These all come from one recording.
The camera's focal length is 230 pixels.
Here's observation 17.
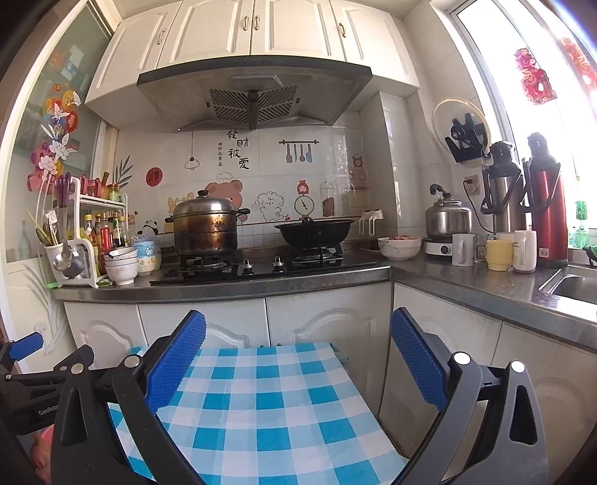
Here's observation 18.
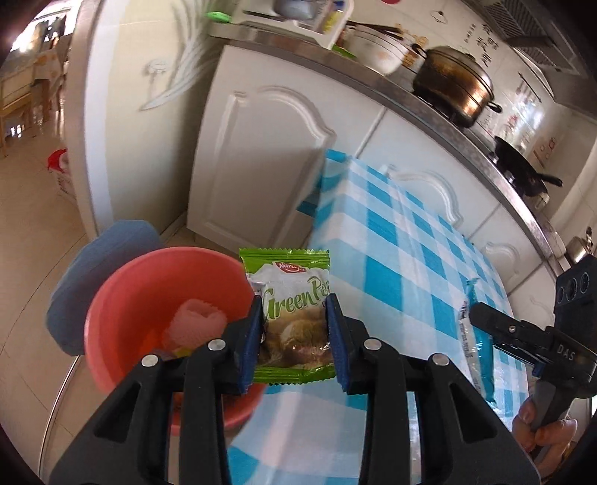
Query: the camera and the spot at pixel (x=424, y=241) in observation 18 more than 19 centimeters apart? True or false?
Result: true
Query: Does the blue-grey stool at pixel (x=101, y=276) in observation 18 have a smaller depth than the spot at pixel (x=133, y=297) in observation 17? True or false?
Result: true
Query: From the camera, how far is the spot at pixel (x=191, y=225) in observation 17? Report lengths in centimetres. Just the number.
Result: 72.4
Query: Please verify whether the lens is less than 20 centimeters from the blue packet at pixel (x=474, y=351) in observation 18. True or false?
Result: true
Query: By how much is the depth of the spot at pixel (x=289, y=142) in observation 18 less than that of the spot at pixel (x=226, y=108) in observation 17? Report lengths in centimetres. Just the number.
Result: 37.6
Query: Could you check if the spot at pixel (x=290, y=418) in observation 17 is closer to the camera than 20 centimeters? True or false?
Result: false
